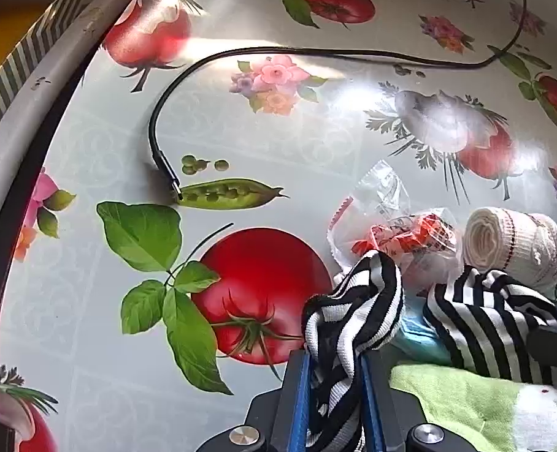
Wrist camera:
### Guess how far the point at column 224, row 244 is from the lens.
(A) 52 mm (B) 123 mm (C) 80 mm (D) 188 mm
D

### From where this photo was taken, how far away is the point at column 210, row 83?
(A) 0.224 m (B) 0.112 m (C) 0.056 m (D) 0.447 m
A

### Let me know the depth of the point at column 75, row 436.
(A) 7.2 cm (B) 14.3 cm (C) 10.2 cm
B

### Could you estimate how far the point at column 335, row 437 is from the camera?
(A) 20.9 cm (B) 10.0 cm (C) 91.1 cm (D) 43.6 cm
B

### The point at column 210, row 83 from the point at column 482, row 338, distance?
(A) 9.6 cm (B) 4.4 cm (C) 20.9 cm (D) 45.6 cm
C

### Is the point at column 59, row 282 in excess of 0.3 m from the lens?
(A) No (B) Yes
A

